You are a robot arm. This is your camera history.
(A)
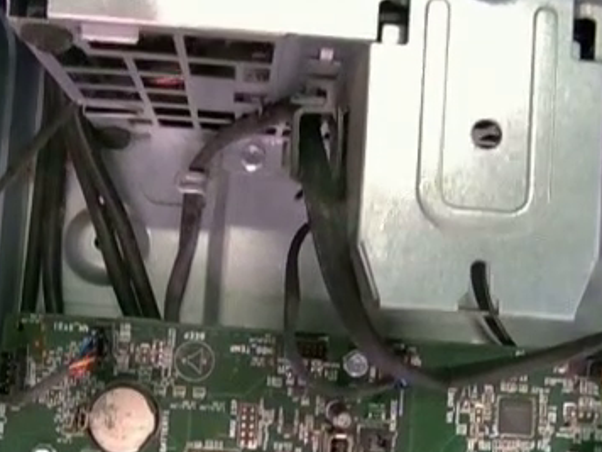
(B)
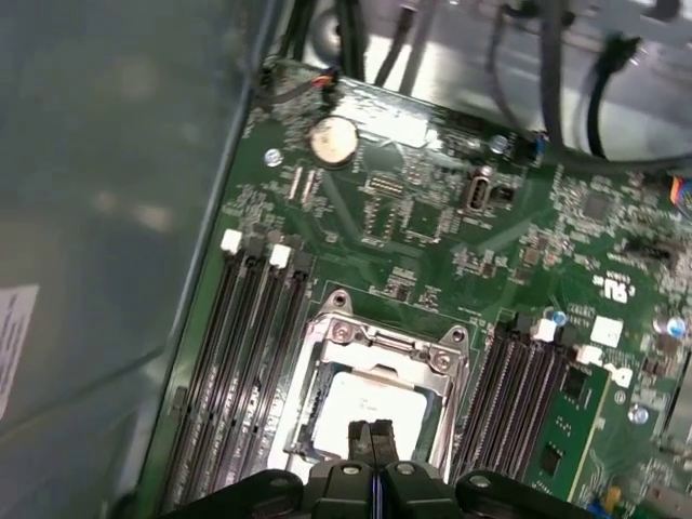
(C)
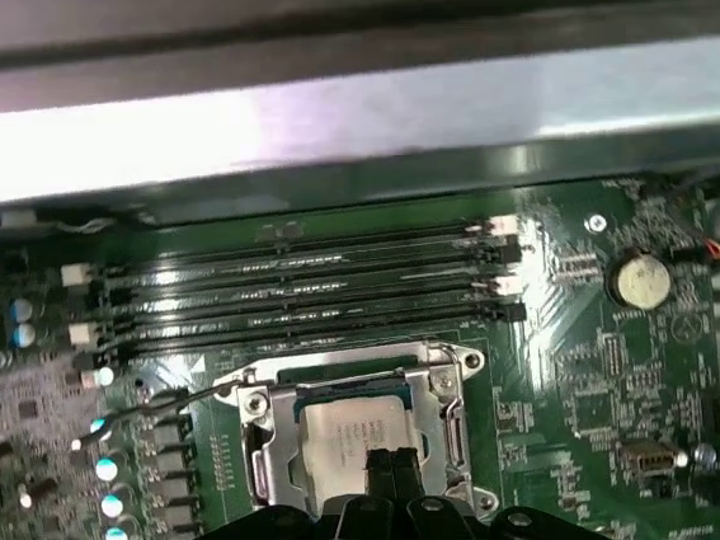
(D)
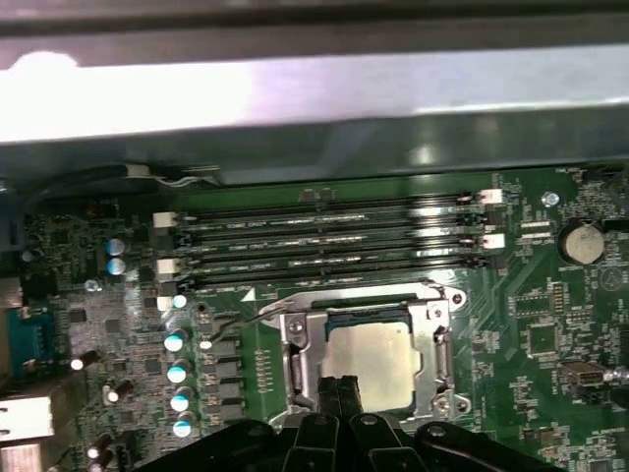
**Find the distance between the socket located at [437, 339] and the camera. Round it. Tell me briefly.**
Maybe 19 cm.

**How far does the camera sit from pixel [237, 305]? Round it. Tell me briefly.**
19 cm from the camera.

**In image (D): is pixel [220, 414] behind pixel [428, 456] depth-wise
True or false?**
true

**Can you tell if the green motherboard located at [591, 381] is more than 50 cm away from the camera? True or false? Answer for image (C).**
false

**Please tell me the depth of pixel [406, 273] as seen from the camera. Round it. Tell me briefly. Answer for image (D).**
About 19 cm from the camera.

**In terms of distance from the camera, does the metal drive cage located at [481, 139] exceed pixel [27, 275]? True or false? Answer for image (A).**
false

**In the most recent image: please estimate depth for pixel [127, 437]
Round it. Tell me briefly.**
Somewhere near 19 cm.

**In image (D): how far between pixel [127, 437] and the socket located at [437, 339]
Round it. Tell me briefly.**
Close to 16 cm.

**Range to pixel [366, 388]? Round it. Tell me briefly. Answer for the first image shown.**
About 21 cm.

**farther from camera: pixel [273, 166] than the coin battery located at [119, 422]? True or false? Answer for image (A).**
true

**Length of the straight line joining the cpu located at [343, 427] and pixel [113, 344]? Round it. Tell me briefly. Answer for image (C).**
Roughly 9 cm in a straight line.

